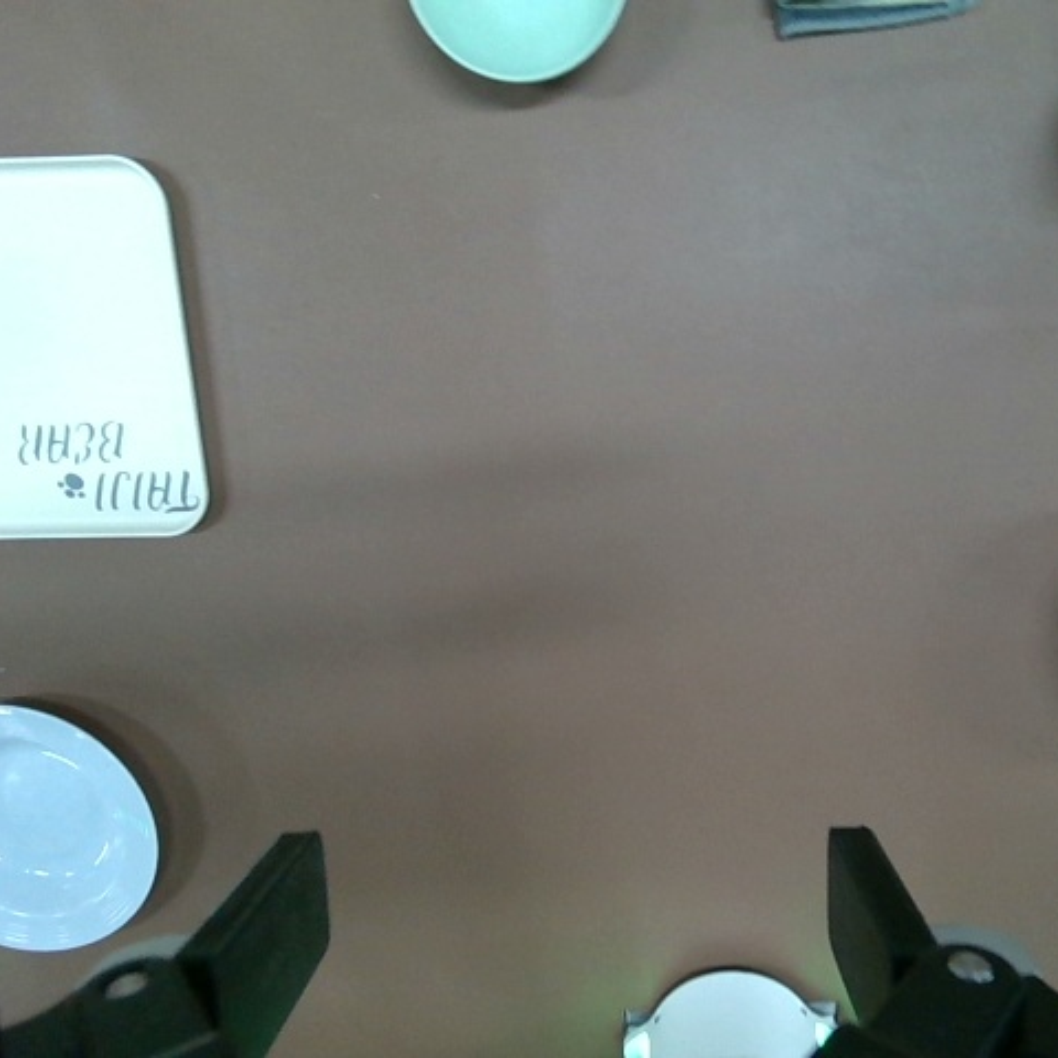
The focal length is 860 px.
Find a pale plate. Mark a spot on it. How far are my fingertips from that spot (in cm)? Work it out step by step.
Where the fingertips would meet: pixel (579, 843), depth ~ 16.4 cm
Pale plate: pixel (60, 384), depth ~ 61.9 cm
Forward = object depth - fingertip depth = 61.9 - 16.4 = 45.5 cm
Right of the fingertips ~ -41.1 cm
Down from the fingertips ~ -16.8 cm
Straight-line distance = sqrt(forward**2 + right**2 + down**2) = sqrt(45.5**2 + (-41.1)**2 + (-16.8)**2) = 63.6 cm
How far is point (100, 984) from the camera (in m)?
0.10
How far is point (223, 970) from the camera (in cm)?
11.3
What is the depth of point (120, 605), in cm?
66.2
